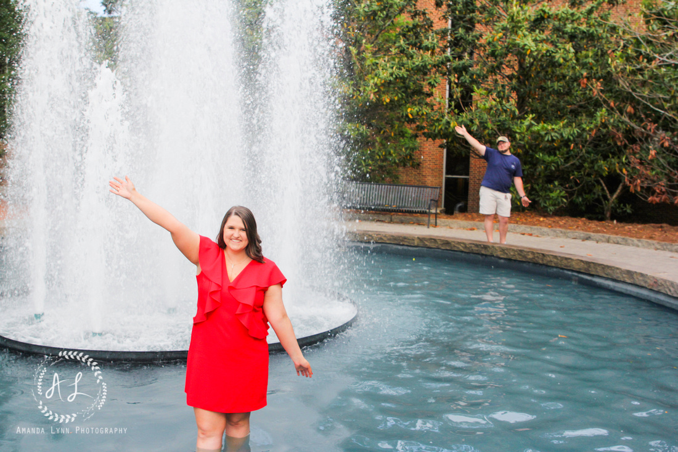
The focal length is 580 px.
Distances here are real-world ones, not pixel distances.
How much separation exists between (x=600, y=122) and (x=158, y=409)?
35.3 feet

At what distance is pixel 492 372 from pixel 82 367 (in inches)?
113

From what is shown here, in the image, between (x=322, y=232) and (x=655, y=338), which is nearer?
(x=655, y=338)

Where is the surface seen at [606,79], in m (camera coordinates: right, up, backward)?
(5.51, 3.01, -12.03)

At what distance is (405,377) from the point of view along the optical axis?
13.3ft

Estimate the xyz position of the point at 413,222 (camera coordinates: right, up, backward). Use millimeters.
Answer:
(1626, 67, -12797)

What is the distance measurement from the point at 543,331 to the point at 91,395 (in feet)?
12.3

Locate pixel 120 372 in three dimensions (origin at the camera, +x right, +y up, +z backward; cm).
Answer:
(-146, -98, -391)

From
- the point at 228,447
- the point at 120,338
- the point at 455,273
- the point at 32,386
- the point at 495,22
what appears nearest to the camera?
the point at 228,447

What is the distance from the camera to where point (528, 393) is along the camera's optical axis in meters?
3.82

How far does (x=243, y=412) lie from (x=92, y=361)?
2.12 meters

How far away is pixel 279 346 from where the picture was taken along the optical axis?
437cm

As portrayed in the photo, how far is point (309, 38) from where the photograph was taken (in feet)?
27.8

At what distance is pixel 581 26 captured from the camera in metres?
12.1

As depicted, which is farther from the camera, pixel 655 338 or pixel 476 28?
pixel 476 28

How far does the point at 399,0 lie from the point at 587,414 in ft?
37.3

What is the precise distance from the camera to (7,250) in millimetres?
8891

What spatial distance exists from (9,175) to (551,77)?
46.3 feet

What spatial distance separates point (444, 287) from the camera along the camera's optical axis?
7.07 metres

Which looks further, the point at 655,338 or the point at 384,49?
the point at 384,49

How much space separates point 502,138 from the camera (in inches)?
329

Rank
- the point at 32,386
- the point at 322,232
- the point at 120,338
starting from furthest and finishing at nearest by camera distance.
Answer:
the point at 322,232 > the point at 120,338 > the point at 32,386

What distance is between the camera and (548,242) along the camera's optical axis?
32.7 ft
